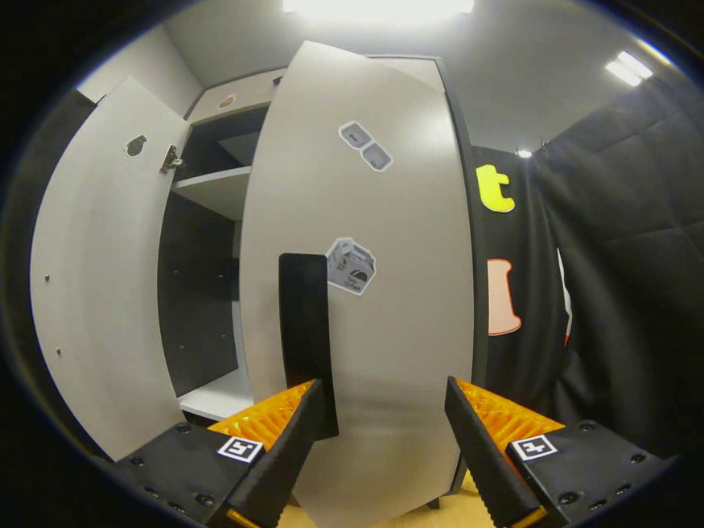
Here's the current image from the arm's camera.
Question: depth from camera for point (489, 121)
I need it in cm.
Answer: 107.7 centimetres

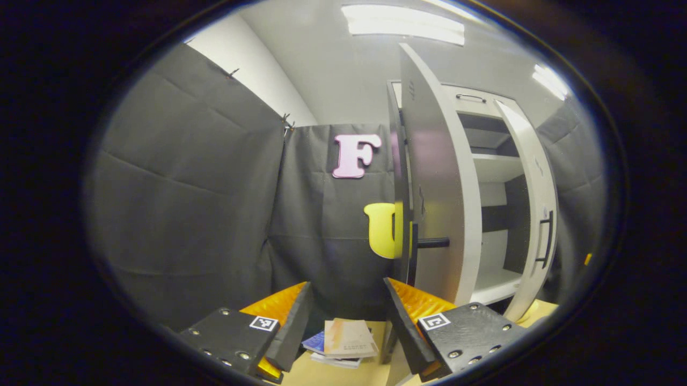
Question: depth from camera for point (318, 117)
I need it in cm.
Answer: 277.2 centimetres

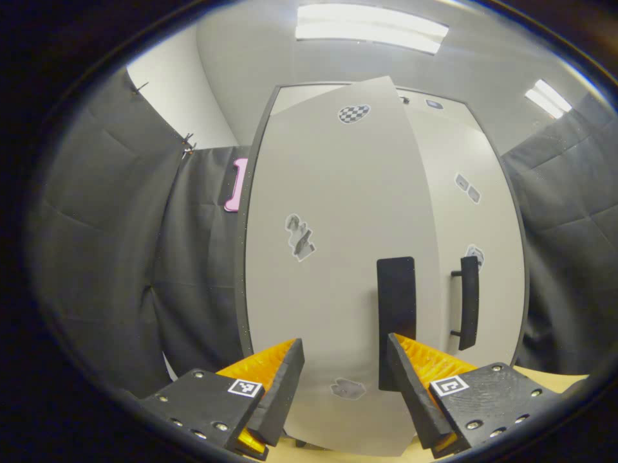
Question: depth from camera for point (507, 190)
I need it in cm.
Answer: 26.7 centimetres

